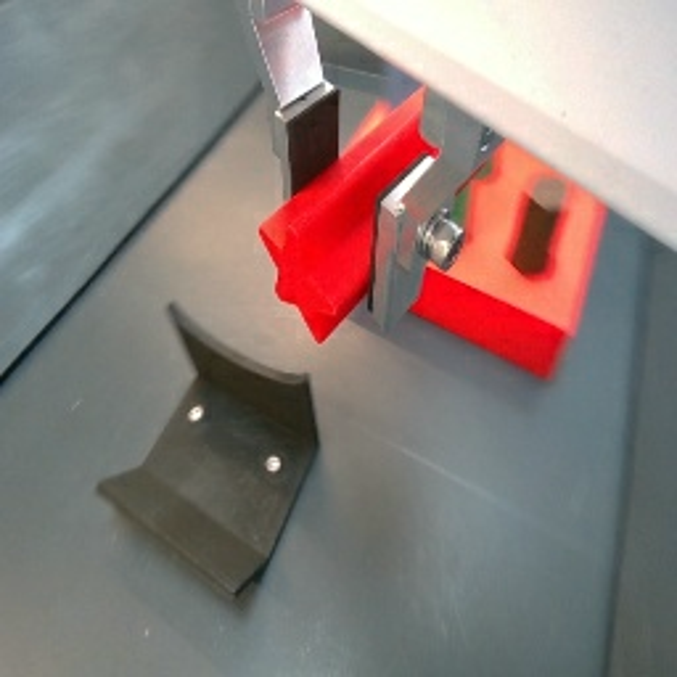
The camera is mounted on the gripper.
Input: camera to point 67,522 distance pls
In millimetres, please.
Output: I'd estimate 312mm.
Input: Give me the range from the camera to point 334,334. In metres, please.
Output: Looks like 0.375m.
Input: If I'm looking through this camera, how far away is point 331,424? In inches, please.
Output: I'd say 13.1in.
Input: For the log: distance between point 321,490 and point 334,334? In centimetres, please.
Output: My estimate is 11.1cm.
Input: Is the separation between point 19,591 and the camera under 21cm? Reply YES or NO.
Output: NO.
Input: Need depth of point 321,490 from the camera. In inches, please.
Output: 12.2in, roughly.
